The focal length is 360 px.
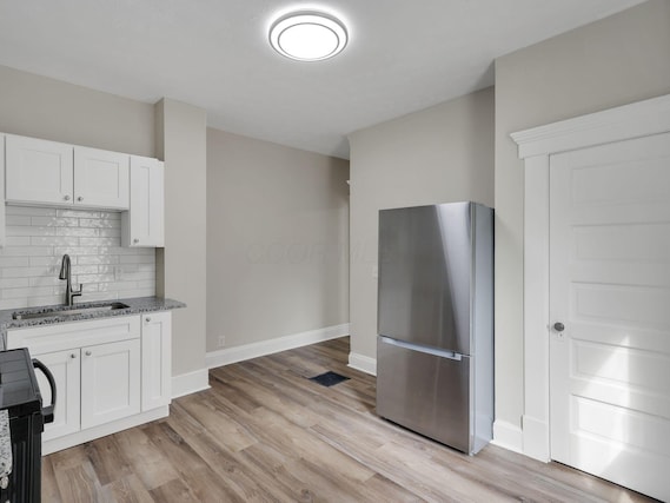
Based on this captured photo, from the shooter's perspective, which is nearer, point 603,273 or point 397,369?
point 603,273

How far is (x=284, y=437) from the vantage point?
264cm

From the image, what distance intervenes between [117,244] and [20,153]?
0.96 m

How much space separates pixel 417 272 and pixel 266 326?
2564 mm

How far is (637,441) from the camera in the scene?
2098 mm

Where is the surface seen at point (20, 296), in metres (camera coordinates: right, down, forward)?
(-2.37, 0.34, 2.62)

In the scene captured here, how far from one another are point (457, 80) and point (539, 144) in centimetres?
96

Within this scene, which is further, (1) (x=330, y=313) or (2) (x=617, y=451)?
(1) (x=330, y=313)

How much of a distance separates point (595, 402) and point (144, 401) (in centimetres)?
308

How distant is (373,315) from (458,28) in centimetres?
275

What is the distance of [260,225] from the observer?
456 cm

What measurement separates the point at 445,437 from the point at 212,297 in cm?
279

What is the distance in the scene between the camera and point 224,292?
4.22 meters

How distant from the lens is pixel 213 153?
4097 millimetres

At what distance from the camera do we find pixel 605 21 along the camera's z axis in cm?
219

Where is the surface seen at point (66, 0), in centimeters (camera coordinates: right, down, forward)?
(-149, -139, 194)

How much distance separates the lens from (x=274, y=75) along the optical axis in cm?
284

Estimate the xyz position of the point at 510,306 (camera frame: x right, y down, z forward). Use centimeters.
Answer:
(122, 39, 258)

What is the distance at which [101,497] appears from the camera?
1.95 metres

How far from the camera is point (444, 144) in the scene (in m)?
3.42

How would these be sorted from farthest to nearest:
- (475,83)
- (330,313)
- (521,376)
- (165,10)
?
(330,313) > (475,83) > (521,376) > (165,10)

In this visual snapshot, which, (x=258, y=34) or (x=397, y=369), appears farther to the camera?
(x=397, y=369)

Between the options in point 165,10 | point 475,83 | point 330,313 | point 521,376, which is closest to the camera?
point 165,10
